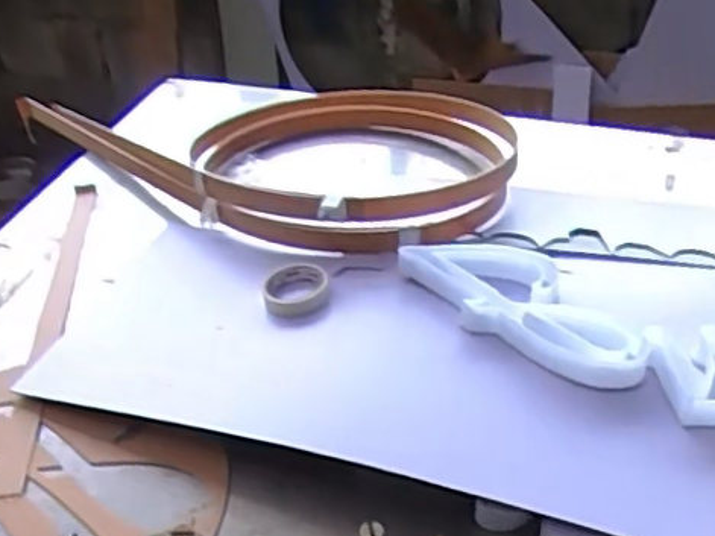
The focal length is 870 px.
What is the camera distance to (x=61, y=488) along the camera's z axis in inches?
39.14

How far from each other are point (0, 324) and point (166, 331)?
249 mm

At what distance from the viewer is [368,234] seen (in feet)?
3.932

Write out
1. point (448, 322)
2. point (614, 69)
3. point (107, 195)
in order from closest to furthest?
point (448, 322) → point (107, 195) → point (614, 69)

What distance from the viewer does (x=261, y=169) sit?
1.490 m

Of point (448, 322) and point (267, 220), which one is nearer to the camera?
point (448, 322)

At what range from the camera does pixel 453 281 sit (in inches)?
43.54

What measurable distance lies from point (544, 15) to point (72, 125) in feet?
3.634

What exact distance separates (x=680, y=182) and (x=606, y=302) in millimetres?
473

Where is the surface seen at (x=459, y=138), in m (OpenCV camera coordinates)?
(0.172, -0.218, 1.475)

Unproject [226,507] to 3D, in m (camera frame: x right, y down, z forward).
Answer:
(-0.147, 0.270, 0.982)

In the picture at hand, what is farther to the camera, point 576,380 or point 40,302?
point 40,302

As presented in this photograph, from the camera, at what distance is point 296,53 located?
250.2 centimetres

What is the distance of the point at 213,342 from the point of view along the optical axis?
115.5cm

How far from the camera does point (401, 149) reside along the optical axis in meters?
1.526

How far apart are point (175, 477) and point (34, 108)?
37.05 inches

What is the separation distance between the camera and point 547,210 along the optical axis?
1.358 m

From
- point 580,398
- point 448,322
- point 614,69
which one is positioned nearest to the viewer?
point 580,398

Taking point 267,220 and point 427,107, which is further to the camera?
point 427,107

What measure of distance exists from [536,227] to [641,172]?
0.981ft

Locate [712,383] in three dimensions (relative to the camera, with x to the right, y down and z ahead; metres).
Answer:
(0.392, 0.127, 0.968)

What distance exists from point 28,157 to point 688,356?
217.6 centimetres

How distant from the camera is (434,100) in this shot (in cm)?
151.6
